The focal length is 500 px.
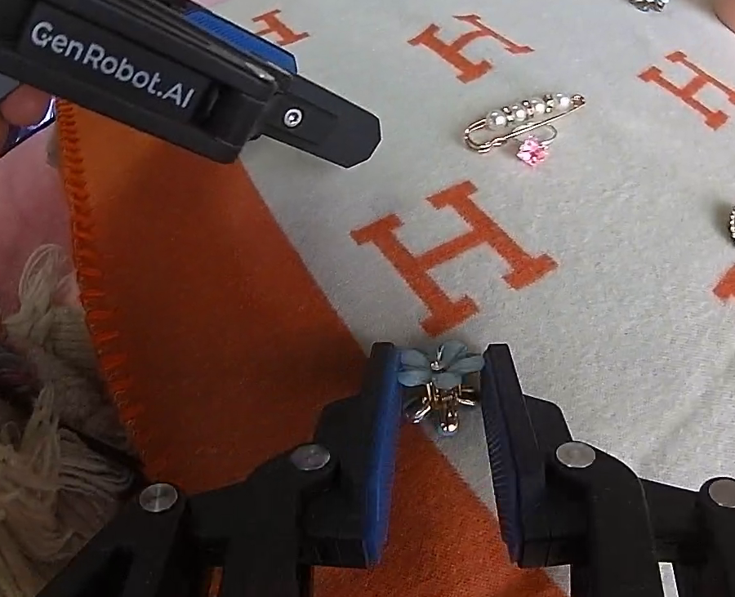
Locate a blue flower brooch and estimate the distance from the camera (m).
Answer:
[443,369], 0.127 m

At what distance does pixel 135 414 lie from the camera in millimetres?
138

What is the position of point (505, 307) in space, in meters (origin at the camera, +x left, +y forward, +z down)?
(-0.039, 0.139, 0.003)

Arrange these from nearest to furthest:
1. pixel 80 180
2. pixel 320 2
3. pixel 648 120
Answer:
pixel 648 120, pixel 80 180, pixel 320 2

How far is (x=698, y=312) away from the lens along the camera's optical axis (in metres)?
0.127

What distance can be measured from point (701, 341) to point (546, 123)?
10.0 cm

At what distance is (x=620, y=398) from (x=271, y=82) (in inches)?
4.51

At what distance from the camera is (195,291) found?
15.7 cm

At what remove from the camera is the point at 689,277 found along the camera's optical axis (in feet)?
0.437

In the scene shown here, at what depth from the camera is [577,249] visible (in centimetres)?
14.5

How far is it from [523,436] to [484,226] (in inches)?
3.39

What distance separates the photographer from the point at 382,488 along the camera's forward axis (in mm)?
79

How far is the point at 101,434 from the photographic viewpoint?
15.2 centimetres

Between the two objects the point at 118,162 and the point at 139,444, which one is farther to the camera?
the point at 118,162

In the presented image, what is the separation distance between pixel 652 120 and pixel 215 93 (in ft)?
0.555

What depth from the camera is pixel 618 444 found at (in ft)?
0.374

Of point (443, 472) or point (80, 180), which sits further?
point (80, 180)

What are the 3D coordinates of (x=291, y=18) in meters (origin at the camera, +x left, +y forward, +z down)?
(0.046, 0.243, -0.151)
